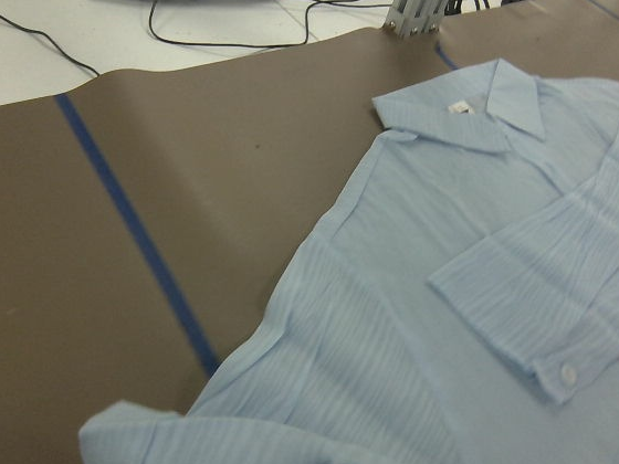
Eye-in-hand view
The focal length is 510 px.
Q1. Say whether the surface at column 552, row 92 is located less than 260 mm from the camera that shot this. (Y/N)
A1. N

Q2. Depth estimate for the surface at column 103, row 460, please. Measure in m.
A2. About 0.210 m

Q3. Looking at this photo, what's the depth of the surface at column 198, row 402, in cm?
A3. About 27.4 cm

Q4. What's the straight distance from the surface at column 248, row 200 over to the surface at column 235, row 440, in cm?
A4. About 19.6 cm

